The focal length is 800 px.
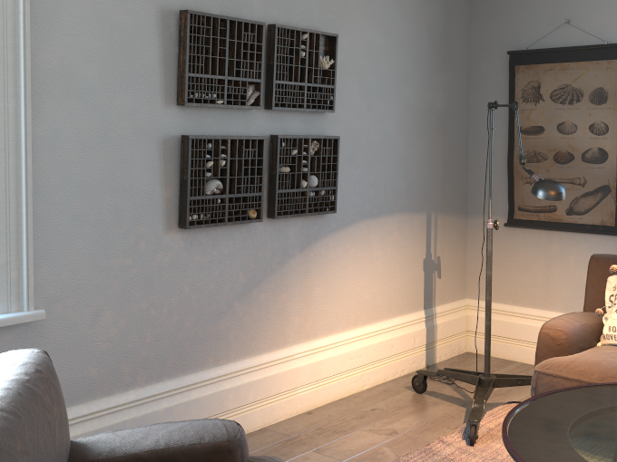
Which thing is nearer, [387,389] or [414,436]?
[414,436]

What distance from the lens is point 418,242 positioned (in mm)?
5014

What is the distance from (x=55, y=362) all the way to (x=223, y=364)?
0.89 metres

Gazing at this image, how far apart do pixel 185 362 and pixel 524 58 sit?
2.85 meters

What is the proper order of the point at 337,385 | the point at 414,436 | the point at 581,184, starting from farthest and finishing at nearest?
the point at 581,184 > the point at 337,385 > the point at 414,436

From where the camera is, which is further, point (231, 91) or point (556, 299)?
point (556, 299)

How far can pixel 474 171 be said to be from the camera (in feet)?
17.6

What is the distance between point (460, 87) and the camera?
206 inches

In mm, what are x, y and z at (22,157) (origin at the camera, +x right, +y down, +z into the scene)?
(-1054, -274, 3012)

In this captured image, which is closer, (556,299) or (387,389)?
(387,389)

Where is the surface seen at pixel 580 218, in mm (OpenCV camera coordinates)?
(1658, -73, 4840)

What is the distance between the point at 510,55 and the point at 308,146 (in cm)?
175

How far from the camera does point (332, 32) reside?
4.26 metres

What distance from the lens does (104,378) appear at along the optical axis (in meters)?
3.40

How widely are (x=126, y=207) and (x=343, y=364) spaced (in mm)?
1665

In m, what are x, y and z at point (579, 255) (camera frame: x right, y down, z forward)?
(1.67, 0.15, 4.90)

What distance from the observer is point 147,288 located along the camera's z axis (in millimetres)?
3518

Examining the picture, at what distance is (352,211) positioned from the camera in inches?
177

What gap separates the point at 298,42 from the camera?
3983mm

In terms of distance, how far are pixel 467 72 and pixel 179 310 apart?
2712 mm

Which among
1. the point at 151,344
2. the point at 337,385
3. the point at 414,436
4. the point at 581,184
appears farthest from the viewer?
the point at 581,184

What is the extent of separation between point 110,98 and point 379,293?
2111 mm

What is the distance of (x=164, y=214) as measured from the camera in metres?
3.55
